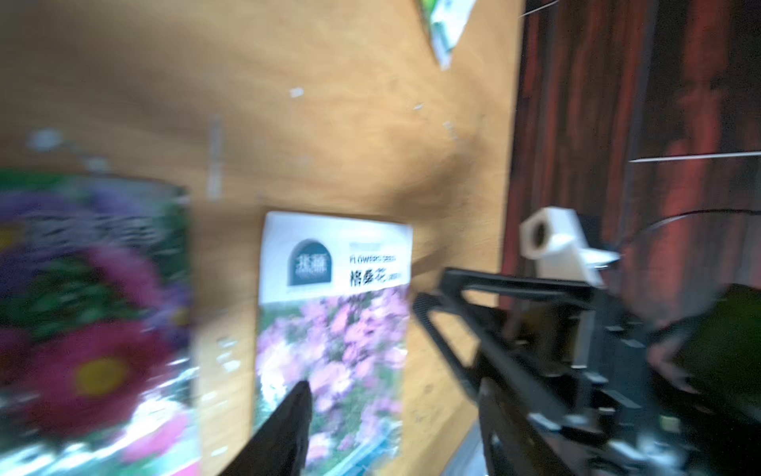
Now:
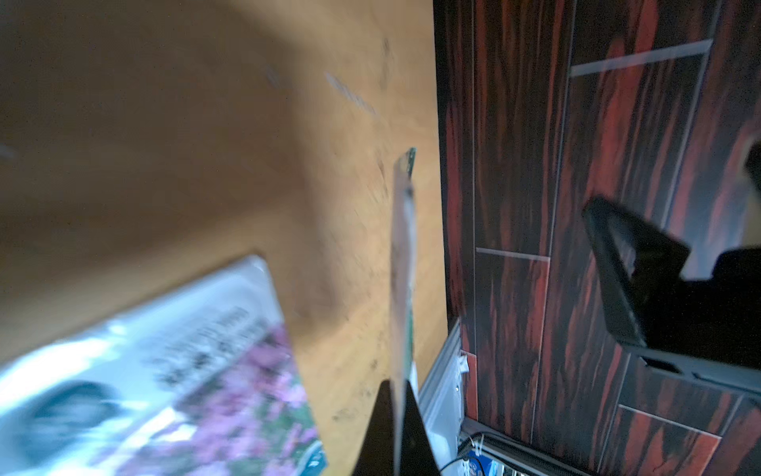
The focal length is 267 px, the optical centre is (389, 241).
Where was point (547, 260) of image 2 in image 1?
hidden
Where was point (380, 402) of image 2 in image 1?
on the gripper
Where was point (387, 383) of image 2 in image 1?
on the gripper
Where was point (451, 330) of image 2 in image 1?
hidden
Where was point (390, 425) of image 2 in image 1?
on the gripper
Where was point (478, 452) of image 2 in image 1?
out of view
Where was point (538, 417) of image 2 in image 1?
out of view
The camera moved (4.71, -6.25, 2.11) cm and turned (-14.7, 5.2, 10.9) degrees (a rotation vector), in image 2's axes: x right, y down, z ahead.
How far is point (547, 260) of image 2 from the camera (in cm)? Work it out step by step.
Same point in image 1: hidden, so can't triangulate
Depth ≈ 40.7 cm
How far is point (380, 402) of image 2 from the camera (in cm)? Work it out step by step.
Same point in image 1: it moves with the camera, so can't triangulate
Depth ≈ 8.1 cm
